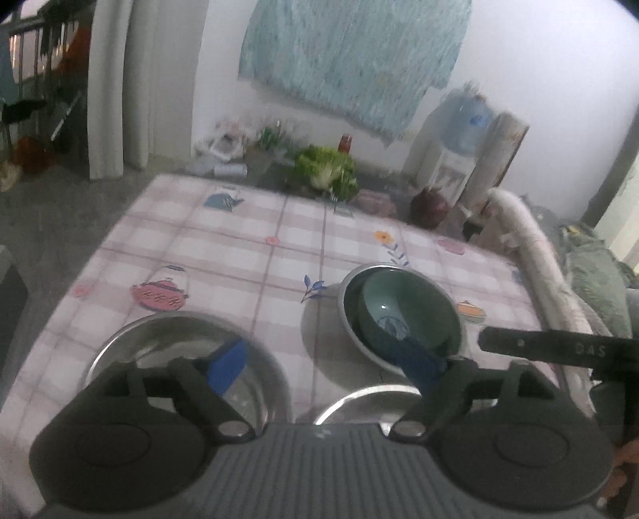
[INFO] farther from viewpoint the spot at (195, 81) vs the spot at (113, 79): The spot at (195, 81)
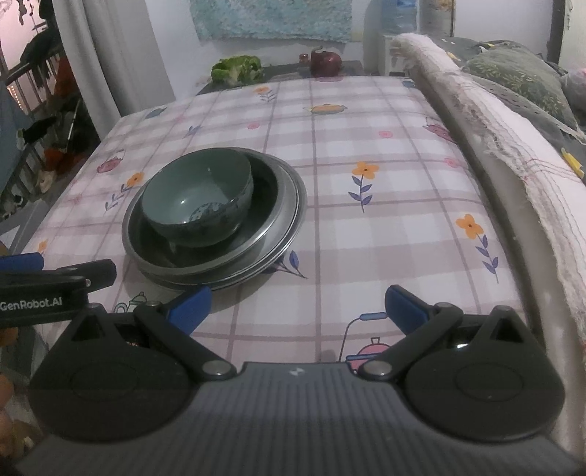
[INFO] farther from viewpoint the spot at (265, 175) vs the spot at (461, 16): The spot at (461, 16)
